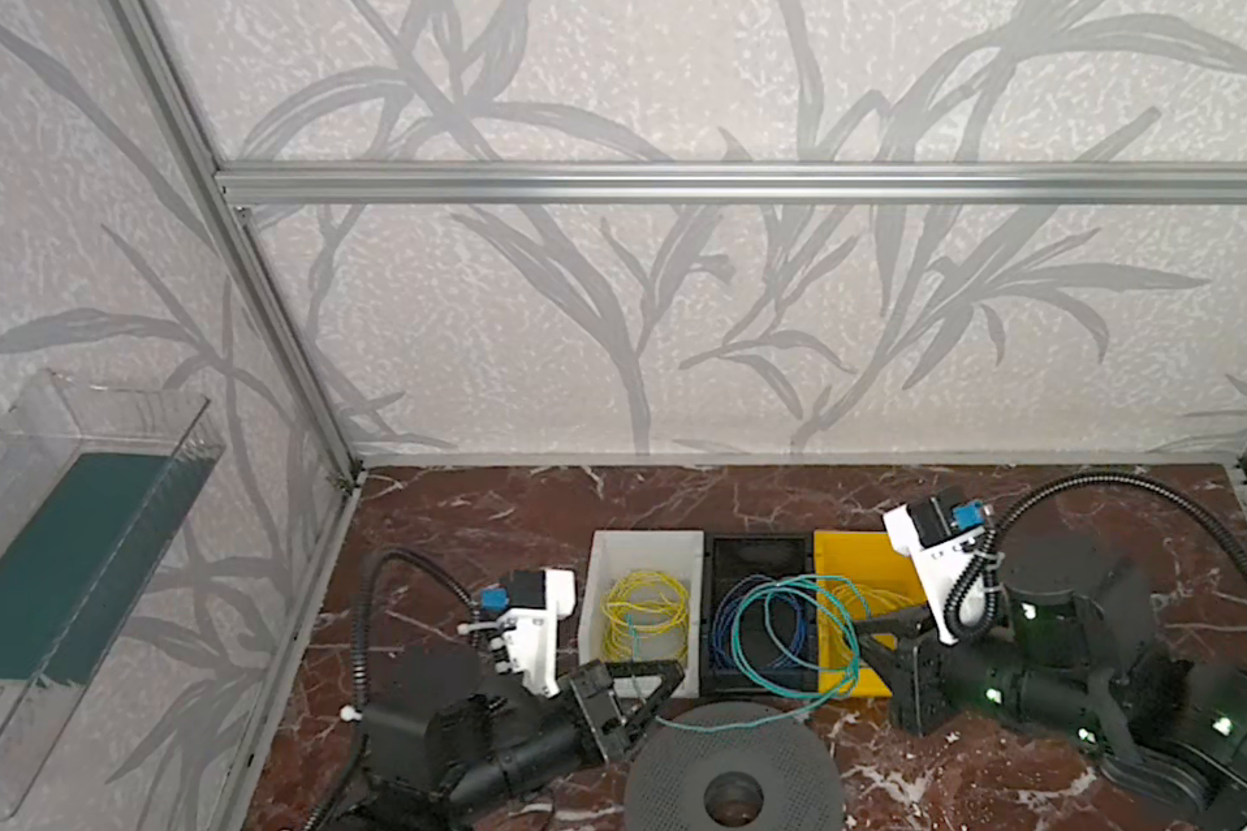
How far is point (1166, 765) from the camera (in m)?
0.475
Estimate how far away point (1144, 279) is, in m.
1.087
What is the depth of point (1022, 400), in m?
1.221
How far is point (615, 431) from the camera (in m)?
1.254
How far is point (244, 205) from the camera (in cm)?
97.4
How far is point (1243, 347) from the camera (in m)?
1.157
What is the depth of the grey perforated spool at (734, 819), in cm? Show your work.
Physical span ~ 19.5 cm
Edge pixels: (626, 819), (842, 819)
Span in the image = 842 - 626 = 216 px
Focal length ~ 960 px
Distance = focal length * physical span / span in the image = 960 * 19.5 / 216 = 86.7 cm
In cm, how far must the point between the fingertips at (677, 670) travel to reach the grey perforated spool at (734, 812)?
27.1
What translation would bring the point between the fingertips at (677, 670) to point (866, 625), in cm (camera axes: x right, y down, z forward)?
13.5, -3.7, -5.2
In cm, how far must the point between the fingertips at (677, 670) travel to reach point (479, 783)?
17.2
